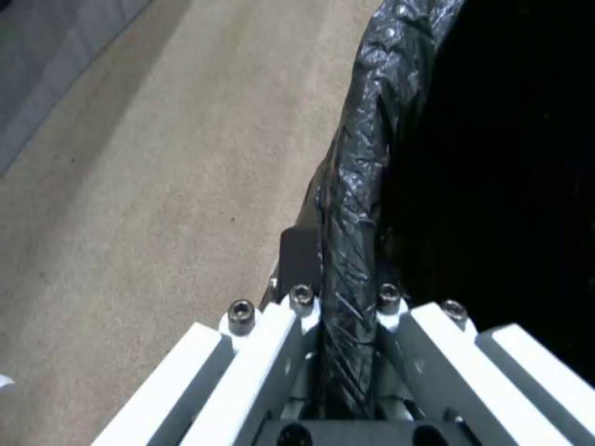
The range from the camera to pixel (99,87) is 56.5 cm.
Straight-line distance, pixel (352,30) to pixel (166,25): 42.5 cm.
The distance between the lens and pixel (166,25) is 67.2 cm.
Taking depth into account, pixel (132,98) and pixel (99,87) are 6.5 cm apart.
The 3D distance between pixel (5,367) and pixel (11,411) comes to 4.3 cm.
